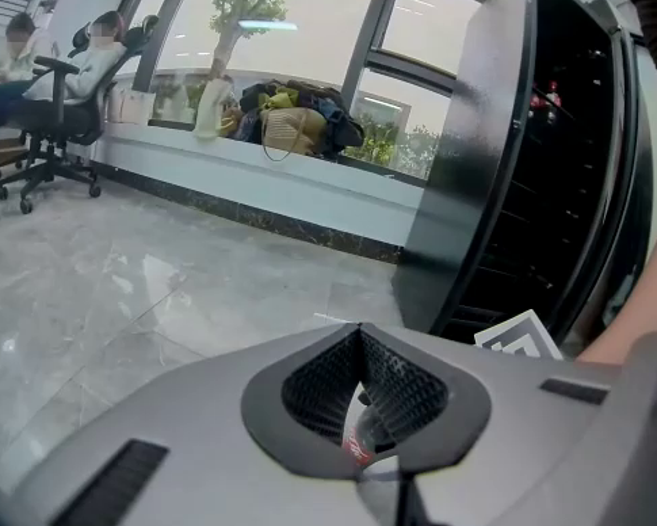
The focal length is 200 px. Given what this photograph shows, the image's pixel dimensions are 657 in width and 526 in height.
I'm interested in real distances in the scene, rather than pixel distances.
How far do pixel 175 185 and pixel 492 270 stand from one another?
1.374 m

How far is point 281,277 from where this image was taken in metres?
0.667

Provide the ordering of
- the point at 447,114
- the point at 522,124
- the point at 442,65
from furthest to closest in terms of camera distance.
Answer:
1. the point at 442,65
2. the point at 447,114
3. the point at 522,124

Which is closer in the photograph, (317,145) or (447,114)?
(447,114)

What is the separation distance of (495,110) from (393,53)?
3.079ft

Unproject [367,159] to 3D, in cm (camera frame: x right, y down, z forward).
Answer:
(21.0, -57.2, 102.2)

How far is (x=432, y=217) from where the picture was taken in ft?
1.731

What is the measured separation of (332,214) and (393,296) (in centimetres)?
43.0

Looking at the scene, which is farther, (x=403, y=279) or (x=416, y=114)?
(x=416, y=114)

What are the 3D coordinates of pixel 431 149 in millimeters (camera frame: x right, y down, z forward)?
(575, -630, 947)

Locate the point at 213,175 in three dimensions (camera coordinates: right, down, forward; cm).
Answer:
(-56.1, -39.5, 87.0)

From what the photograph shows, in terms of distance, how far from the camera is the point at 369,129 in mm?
965

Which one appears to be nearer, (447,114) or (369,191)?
(447,114)

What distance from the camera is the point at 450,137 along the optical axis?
0.458 meters

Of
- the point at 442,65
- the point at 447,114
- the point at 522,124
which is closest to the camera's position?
the point at 522,124

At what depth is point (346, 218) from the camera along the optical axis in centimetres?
87.7

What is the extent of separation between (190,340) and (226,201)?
72.6 cm

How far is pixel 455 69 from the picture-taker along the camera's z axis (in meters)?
0.712

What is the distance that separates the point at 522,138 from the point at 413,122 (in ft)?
2.975

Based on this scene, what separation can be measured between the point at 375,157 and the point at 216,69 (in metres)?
1.232

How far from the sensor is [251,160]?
817mm

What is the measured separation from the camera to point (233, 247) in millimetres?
756

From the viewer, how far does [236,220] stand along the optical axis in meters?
0.954
